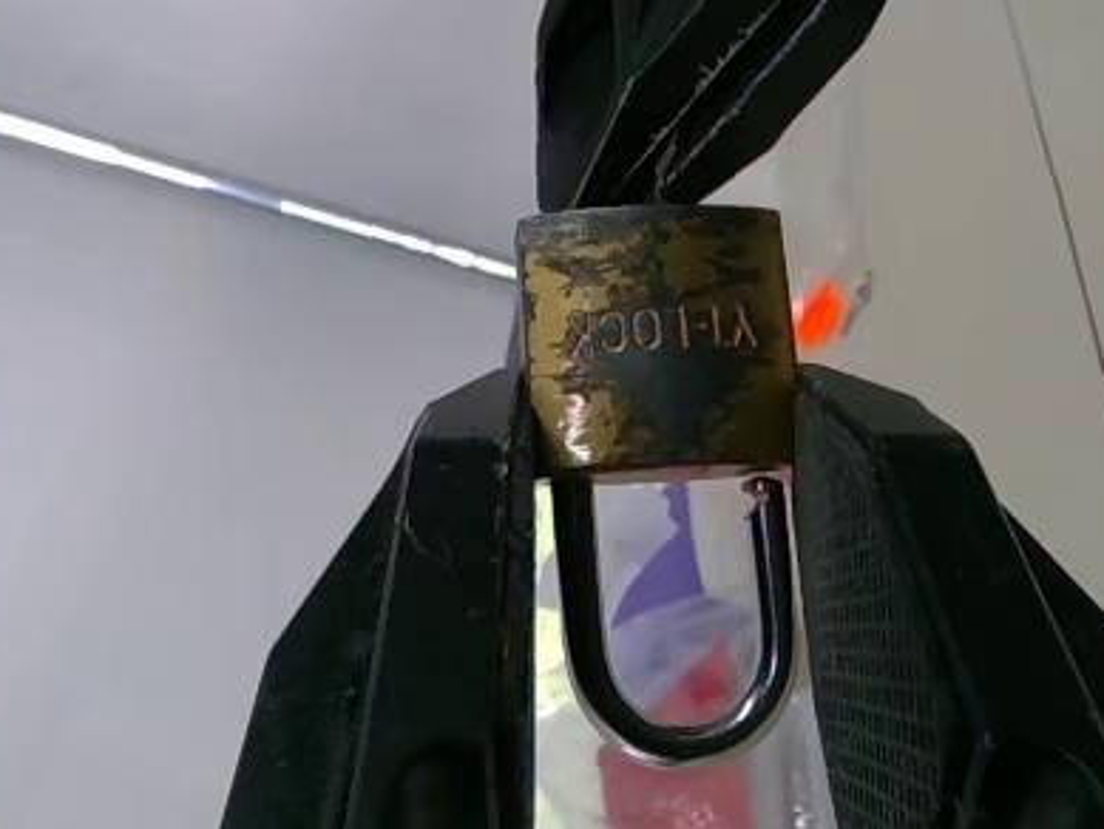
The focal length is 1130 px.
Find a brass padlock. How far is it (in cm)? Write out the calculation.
Location: (657, 313)
Endpoints: (551, 493), (772, 473)
Apparent size = √((772 − 551)² + (493 − 473)²) = 222 px
Real size ≈ 2.0 cm
Depth = focal length × real size ÷ apparent size = 1130 × 2.0 ÷ 222 = 10.2 cm
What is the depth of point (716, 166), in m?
0.10
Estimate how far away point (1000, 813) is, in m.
0.06
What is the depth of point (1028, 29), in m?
0.40
